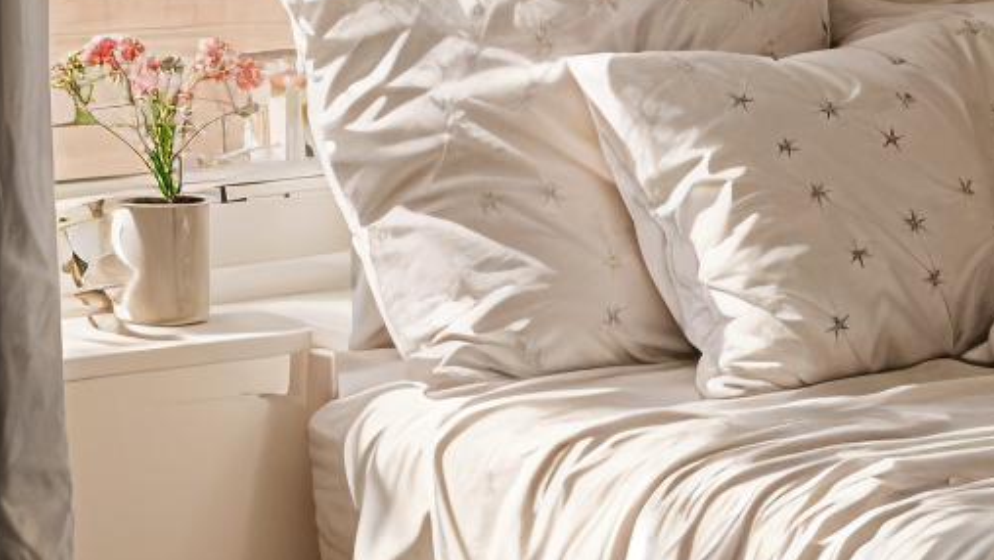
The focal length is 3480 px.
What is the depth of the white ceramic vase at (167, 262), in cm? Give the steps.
Edge pixels: (161, 197), (161, 327)
True size ~ 13.6 cm
Size in pixels = 327 - 197 = 130 px
Distance = focal length * true size / size in pixels = 3480 * 13.6 / 130 = 364.1 cm
